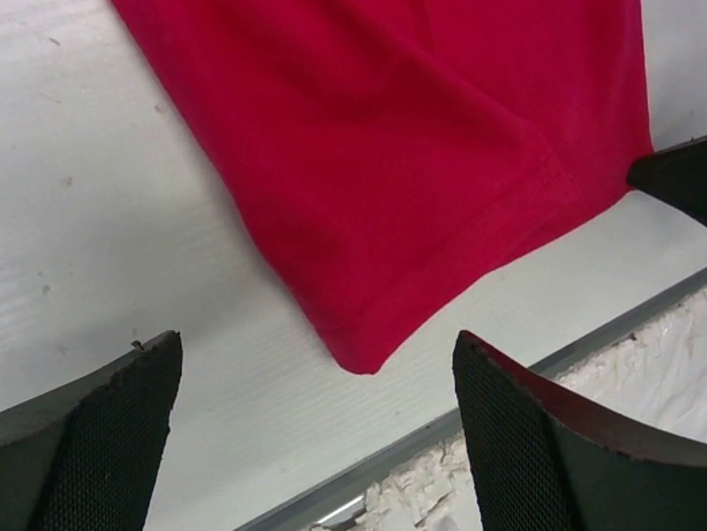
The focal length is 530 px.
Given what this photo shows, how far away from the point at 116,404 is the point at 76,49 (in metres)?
0.108

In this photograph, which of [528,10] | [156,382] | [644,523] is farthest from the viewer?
[528,10]

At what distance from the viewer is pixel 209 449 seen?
210 millimetres

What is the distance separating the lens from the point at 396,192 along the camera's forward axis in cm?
20.5

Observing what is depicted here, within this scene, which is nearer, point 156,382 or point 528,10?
point 156,382

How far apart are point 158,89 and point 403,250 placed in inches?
4.18

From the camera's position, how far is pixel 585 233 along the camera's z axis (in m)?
0.265

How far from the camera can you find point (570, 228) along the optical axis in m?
0.240

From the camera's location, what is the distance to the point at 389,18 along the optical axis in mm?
184

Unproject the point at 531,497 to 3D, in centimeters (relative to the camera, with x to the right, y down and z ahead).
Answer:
(3.2, 4.2, 9.3)

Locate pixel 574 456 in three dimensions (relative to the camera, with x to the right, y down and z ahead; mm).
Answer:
(33, 28, 77)

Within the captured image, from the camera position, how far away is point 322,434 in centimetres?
23.2

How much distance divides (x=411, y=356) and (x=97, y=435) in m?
0.162

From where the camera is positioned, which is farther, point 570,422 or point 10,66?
point 10,66

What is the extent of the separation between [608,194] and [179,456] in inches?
8.76

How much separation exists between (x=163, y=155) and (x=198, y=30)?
4.0cm

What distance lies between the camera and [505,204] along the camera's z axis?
225 mm

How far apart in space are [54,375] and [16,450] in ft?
0.385

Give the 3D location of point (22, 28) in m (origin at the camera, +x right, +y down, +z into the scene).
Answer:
(-0.093, -0.066, 0.146)

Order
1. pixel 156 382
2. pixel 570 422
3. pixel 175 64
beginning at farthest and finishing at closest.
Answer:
pixel 175 64, pixel 156 382, pixel 570 422

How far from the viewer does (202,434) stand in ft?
0.679

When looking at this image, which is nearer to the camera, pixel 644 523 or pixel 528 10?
pixel 644 523

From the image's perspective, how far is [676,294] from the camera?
0.309m
